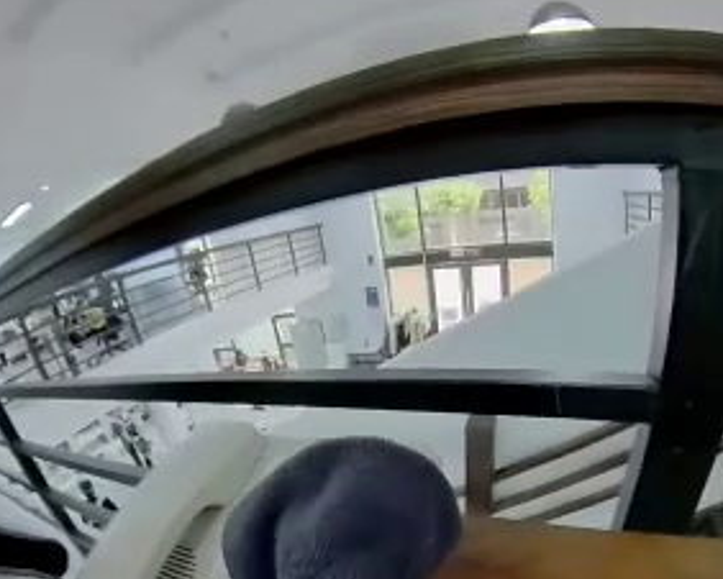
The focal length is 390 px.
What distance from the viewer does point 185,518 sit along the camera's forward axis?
0.524ft

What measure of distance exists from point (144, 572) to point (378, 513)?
13.0 cm

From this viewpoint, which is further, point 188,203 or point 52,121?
point 52,121

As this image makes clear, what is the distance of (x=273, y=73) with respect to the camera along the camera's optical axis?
639.2cm

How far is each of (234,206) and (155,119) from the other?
21.641ft

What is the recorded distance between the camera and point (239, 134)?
0.873 ft

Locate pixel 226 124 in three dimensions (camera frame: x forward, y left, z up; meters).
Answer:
(0.272, 0.090, 0.120)

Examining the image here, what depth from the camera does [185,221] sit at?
316 mm

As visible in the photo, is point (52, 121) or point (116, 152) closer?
point (52, 121)

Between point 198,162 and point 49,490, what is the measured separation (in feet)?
4.21

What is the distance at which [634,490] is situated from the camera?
25.4 cm

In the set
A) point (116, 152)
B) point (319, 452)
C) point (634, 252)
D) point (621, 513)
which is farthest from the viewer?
point (116, 152)

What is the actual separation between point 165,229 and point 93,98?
19.906 feet

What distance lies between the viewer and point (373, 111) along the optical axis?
0.765 ft

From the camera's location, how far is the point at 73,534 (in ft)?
3.07

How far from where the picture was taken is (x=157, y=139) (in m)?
5.84

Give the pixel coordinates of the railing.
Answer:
[701, 352]

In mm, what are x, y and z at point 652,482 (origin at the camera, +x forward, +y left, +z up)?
(247, -237, -132)
